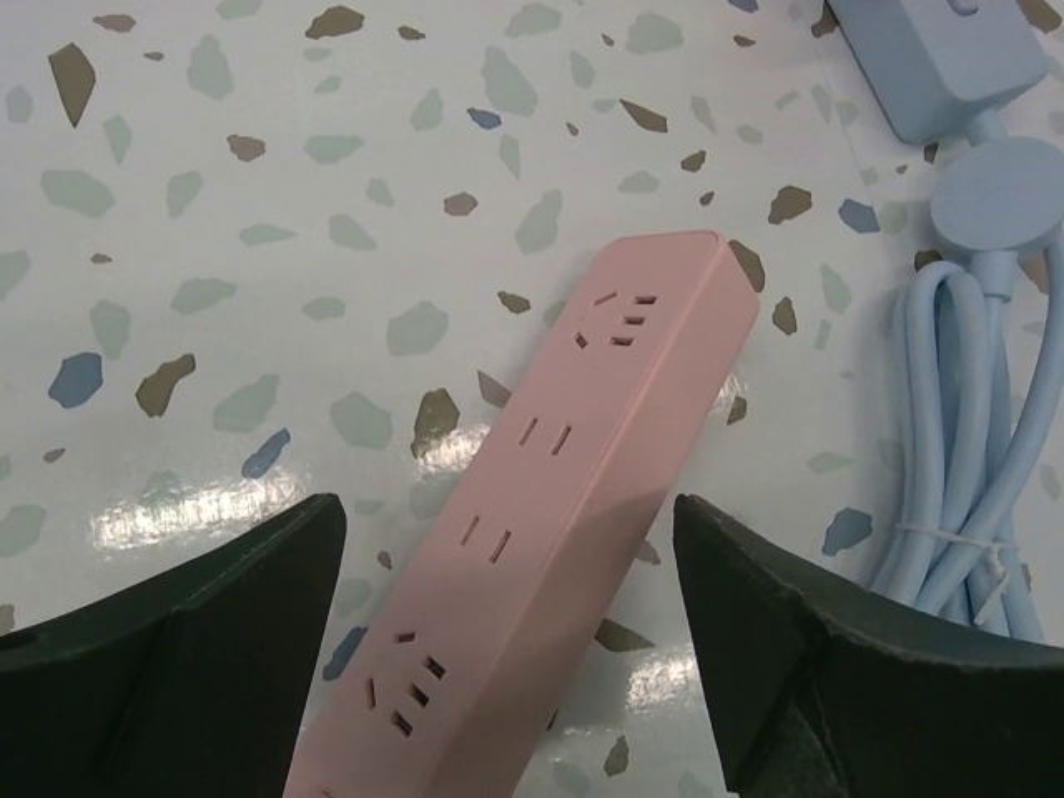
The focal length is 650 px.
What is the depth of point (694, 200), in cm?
21.3
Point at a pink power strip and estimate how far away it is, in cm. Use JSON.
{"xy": [441, 705], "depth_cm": 13.0}
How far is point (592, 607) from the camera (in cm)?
14.4
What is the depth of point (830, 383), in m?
0.206
